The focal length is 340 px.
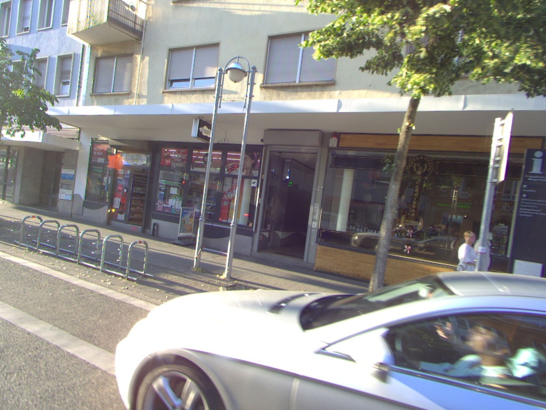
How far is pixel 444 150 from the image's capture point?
26.7ft

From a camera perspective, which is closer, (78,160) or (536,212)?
(536,212)

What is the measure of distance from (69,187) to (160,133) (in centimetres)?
525

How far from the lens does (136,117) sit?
34.1 ft

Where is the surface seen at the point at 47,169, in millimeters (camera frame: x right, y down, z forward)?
(-11323, -1718, 16349)

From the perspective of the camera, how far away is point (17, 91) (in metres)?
9.29

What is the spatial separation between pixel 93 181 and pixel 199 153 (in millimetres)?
5342

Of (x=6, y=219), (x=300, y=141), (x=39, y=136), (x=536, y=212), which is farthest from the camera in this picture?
(x=39, y=136)

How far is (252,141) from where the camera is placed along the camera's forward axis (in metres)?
10.3

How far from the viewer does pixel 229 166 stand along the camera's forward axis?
10564mm

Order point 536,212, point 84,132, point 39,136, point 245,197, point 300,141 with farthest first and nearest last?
point 84,132 > point 39,136 > point 245,197 > point 300,141 > point 536,212

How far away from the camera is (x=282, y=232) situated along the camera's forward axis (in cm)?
1195

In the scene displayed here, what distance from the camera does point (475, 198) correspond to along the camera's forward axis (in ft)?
54.0

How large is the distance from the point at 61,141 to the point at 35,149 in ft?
14.0

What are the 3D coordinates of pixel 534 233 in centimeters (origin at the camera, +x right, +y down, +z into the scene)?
(344, 37, 466)

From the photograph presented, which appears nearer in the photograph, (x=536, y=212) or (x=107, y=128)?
(x=536, y=212)

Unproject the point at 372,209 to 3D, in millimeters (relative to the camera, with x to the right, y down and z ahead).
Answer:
(3767, 171, 13044)

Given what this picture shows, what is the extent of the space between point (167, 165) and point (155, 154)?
2.35 ft

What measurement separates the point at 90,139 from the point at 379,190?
1163 centimetres

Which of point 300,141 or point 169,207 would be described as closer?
point 300,141

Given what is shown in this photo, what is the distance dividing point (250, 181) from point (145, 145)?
422 centimetres

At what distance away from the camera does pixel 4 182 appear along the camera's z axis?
1916cm

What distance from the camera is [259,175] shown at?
10.1m
